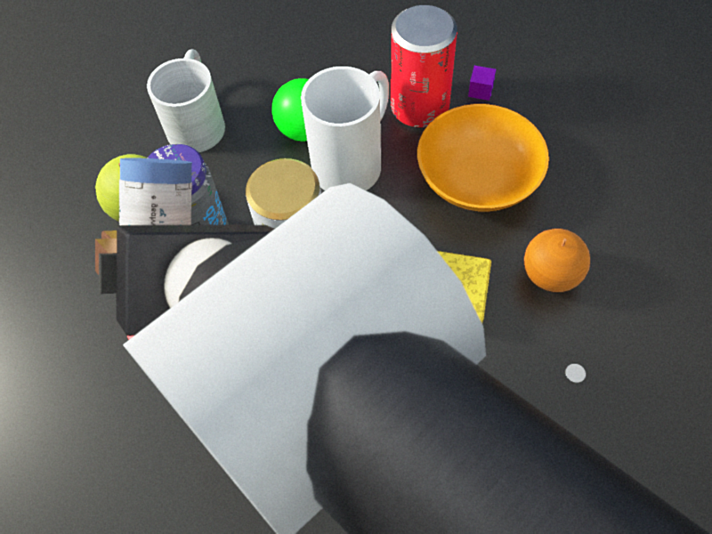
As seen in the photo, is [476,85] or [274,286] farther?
[476,85]

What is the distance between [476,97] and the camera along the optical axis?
2.793 feet

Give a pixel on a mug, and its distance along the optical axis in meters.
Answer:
(345,141), 0.714 meters

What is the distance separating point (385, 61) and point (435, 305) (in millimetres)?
667

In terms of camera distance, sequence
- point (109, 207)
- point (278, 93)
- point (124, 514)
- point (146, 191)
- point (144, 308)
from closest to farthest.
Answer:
point (144, 308)
point (146, 191)
point (124, 514)
point (109, 207)
point (278, 93)

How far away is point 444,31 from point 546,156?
16.3 cm

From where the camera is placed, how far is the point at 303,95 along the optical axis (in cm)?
71.3

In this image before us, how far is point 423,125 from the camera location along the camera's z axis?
825 mm

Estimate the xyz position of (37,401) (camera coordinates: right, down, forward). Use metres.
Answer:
(-0.298, 0.126, 0.693)

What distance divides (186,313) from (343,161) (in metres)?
0.487

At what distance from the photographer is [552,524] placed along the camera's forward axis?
0.209 m

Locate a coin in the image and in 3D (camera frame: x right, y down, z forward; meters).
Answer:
[575,373], at (0.203, 0.098, 0.684)

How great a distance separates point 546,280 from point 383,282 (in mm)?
459

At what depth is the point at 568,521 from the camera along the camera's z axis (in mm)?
208

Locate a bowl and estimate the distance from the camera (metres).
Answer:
[482, 157], 0.806 metres

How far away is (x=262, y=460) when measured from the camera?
0.811 feet

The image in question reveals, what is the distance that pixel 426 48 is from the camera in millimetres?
729

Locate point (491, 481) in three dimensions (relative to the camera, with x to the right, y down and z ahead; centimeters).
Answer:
(4.0, 6.4, 22.0)

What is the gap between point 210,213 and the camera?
696mm

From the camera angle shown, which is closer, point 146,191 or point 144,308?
point 144,308
